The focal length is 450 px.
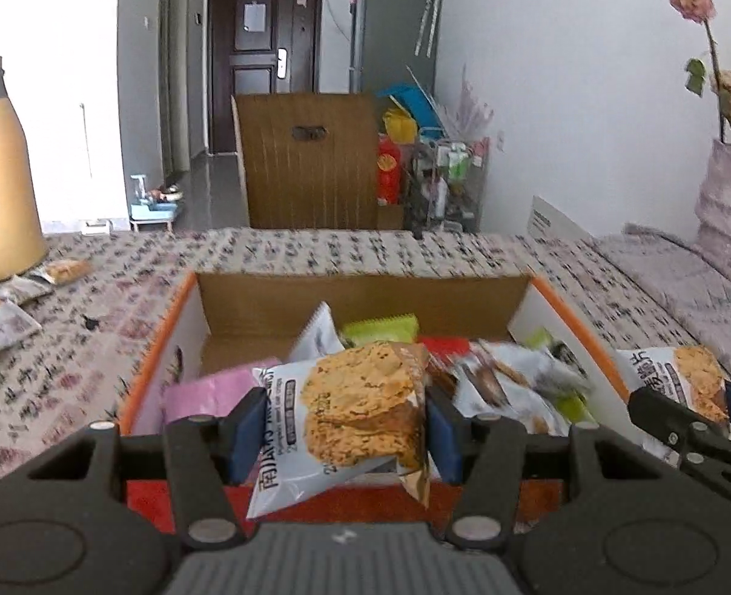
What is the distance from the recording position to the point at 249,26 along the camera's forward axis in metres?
3.856

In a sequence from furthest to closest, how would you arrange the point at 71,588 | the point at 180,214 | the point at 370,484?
the point at 180,214 > the point at 370,484 > the point at 71,588

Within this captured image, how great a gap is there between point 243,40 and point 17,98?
8.338 ft

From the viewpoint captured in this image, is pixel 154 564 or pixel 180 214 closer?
pixel 154 564

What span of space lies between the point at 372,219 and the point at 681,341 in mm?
918

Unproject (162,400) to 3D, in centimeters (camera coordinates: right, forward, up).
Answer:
(-13.6, 27.8, -7.0)

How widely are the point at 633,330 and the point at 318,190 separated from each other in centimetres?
88.7

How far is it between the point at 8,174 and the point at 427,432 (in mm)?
613

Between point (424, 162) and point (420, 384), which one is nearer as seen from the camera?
point (420, 384)

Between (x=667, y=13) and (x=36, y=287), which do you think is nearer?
(x=36, y=287)

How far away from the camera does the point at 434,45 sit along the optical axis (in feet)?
8.730

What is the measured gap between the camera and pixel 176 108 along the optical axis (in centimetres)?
339.3

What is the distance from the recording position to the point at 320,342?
1.001ft

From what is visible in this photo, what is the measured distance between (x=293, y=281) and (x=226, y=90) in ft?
14.708

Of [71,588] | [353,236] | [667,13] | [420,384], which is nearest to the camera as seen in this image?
[71,588]

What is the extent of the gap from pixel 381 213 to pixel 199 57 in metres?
3.137

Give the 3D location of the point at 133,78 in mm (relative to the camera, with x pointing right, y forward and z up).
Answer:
(-1473, 2375, 1397)

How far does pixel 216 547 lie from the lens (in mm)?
56

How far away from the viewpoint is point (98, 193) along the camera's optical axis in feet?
7.940

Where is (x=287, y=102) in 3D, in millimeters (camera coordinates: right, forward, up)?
(-198, 1083, 504)

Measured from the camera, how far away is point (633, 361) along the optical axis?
18.6 centimetres

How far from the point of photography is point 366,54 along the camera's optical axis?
104.99 inches

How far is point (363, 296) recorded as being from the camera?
1.351ft
